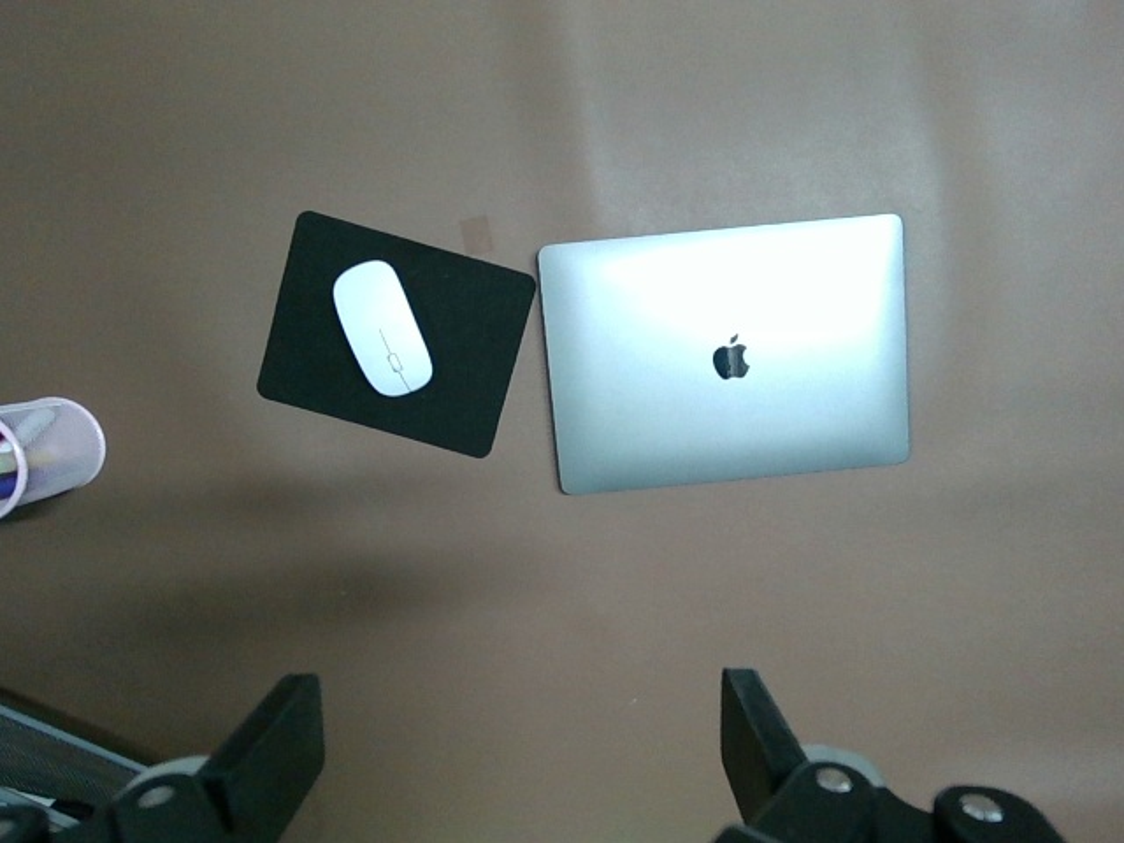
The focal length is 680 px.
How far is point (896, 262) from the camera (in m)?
0.563
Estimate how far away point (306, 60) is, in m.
0.544
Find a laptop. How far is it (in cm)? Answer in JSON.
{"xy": [731, 352], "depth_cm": 57.2}
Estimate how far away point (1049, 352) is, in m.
0.578
